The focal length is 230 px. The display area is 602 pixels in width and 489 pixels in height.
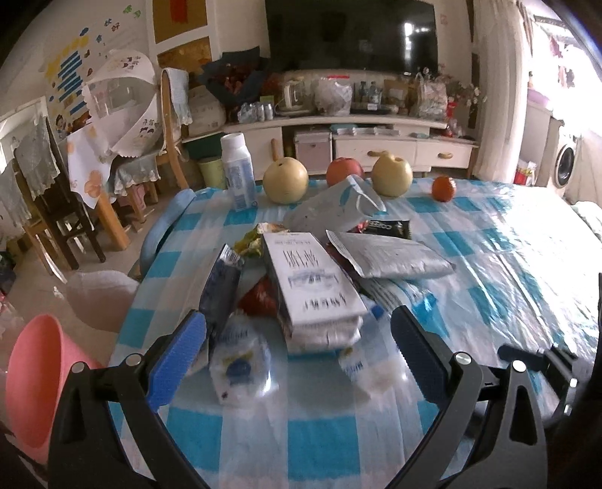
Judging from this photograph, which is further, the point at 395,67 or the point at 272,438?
the point at 395,67

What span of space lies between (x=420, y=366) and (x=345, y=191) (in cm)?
25.9

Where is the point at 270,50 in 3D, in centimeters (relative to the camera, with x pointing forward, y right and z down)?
(108.4, -17.6, -125.2)

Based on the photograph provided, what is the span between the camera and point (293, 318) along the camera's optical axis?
0.449 ft

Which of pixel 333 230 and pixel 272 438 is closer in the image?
pixel 272 438

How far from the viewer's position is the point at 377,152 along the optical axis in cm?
130.5

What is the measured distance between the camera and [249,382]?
6.30 inches

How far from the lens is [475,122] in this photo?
4.120 feet

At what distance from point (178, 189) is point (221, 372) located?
1.813 meters

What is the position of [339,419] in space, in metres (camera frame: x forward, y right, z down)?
(0.146, 0.034, 0.141)

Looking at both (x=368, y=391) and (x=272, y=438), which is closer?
(x=272, y=438)

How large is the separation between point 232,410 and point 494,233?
46.0 cm

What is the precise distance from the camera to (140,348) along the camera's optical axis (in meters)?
0.198

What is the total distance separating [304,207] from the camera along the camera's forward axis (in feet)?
1.092

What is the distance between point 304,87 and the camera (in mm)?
1196

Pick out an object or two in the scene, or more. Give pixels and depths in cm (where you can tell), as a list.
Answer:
- blue-checked tablecloth (508, 263)
- silver packet (391, 256): 21.7 cm
- white printed pouch (242, 365): 17.7 cm
- white bottle (237, 171): 35.7 cm
- dark wrapper (220, 290): 21.1 cm
- apple (344, 171)

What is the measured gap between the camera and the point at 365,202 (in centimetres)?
28.1

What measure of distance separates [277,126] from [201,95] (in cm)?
58.0
